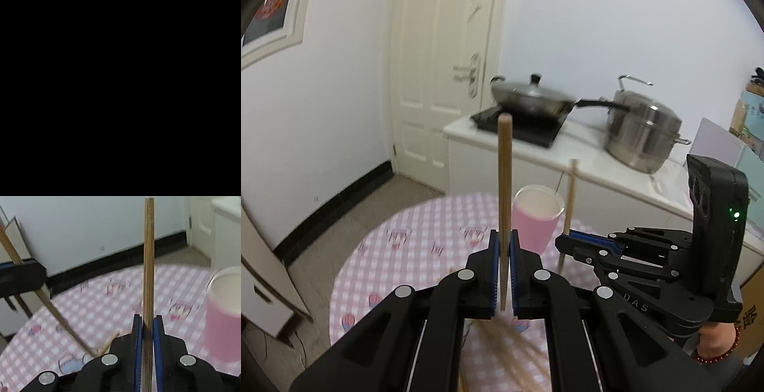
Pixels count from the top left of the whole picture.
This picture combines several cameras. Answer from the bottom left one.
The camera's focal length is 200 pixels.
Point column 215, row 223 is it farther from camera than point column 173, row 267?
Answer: Yes.
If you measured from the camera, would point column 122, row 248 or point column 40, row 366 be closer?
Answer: point column 40, row 366
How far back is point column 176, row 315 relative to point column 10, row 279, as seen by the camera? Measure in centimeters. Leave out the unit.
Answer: 23.3
